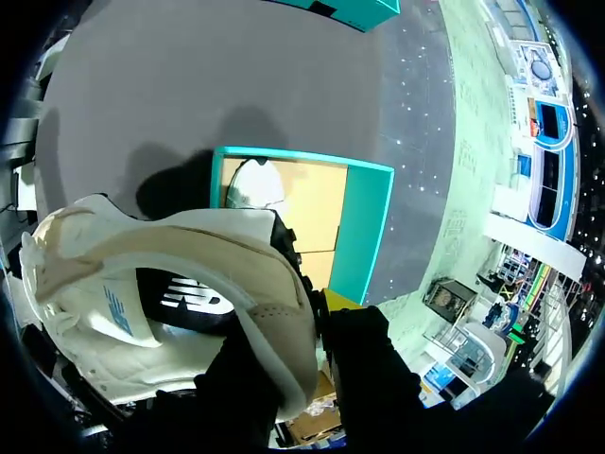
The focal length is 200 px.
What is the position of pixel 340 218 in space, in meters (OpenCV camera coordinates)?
(0.082, 0.001, 0.480)

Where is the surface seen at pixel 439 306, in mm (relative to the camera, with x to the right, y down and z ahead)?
(1961, 1323, 2281)

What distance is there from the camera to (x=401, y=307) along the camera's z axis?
90.23 inches

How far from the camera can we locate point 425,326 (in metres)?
3.112

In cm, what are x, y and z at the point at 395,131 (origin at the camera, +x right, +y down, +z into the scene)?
(24.8, -24.0, 48.6)

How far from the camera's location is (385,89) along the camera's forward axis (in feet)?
1.425

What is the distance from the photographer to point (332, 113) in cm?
40.3

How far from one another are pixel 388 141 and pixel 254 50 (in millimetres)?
401

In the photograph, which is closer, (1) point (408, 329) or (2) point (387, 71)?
(2) point (387, 71)

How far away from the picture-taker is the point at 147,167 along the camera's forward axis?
0.289 metres

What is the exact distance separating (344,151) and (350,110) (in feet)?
0.343

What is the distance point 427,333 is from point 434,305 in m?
1.851

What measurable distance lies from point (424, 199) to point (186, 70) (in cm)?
78.0

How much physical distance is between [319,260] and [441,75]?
844mm

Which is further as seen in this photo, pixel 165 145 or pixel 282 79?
pixel 282 79

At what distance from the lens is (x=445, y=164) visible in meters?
0.627

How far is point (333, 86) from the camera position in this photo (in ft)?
1.257

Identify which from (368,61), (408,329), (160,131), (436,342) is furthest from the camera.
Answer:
(436,342)

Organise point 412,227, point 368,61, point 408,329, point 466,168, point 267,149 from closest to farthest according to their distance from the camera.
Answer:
point 267,149 → point 368,61 → point 412,227 → point 466,168 → point 408,329

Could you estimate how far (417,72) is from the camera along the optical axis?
1.502ft

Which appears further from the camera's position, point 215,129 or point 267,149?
point 215,129

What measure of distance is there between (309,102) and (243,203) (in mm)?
254

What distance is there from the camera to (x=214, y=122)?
32.0 centimetres
